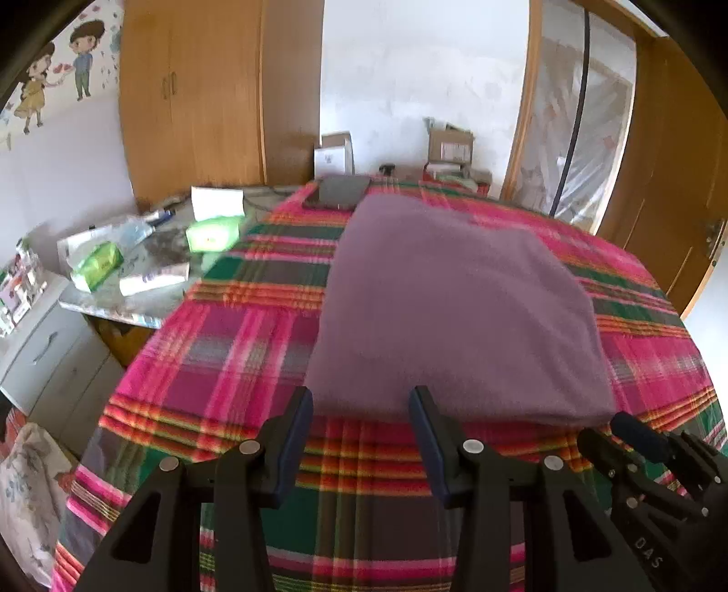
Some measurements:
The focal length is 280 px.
Which is the more distant of the cluttered side table near (137,260) and the dark tablet near (339,194)? cluttered side table
Of the folded purple garment near (455,310) and pixel (401,191), which sits deeper in the scene? pixel (401,191)
I'm trying to tell which is farther from the camera, pixel (181,268) or the plaid-covered bed near (237,355). pixel (181,268)
Not the pixel distance, the real one: how far is the cluttered side table near (137,260) from pixel (335,403) in inches? 25.6
I'd like the distance from the camera to pixel (396,377). Use inches. 5.3
What is the distance between the camera and pixel (335,403) in inches? 5.2
Please tell me the depth of pixel (433,311) as seen from the camera. Use inches. 6.2
Tell me: pixel (366,82) or pixel (478,391), which is nearer the camera? pixel (478,391)
